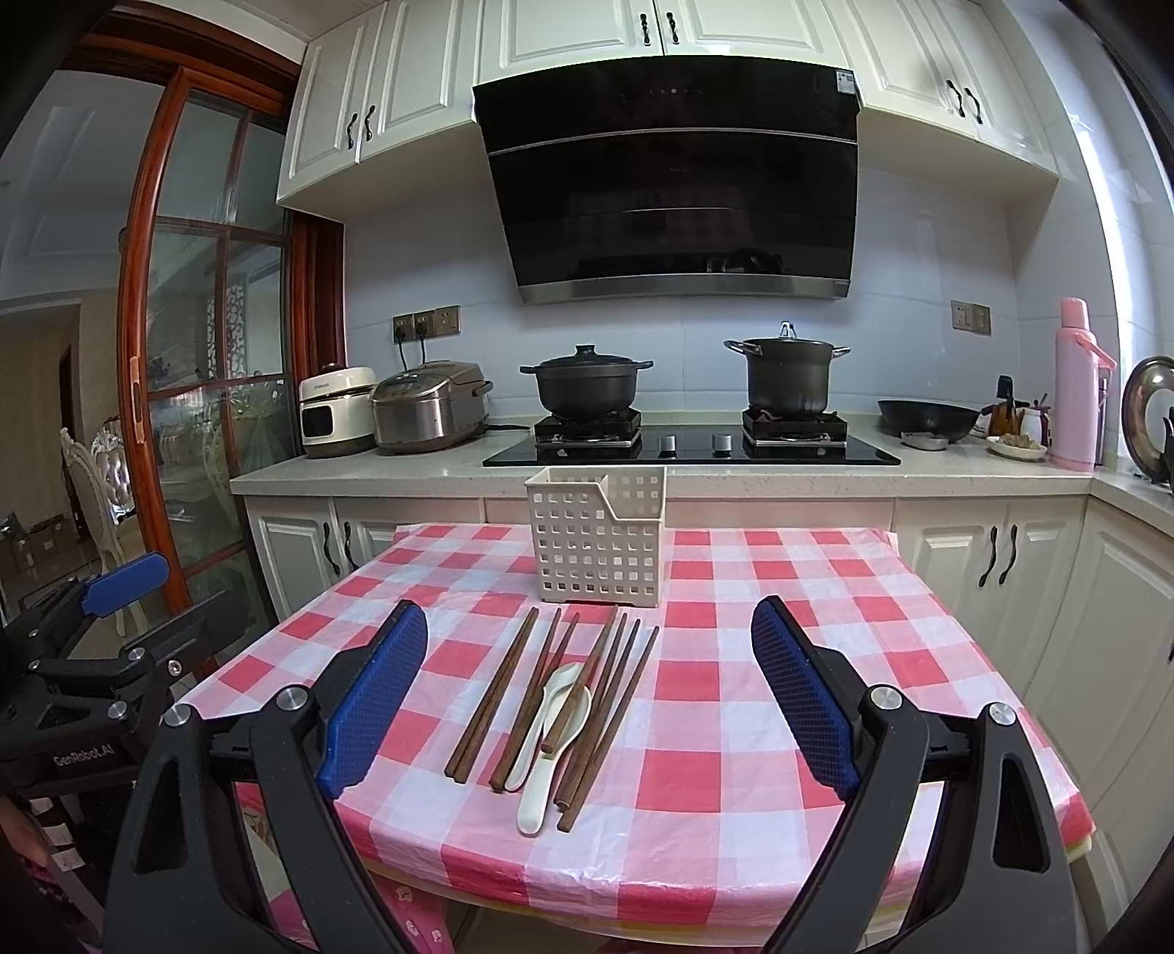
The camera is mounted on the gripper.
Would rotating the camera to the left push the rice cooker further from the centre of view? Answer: No.
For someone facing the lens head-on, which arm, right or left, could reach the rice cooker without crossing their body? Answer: Right.
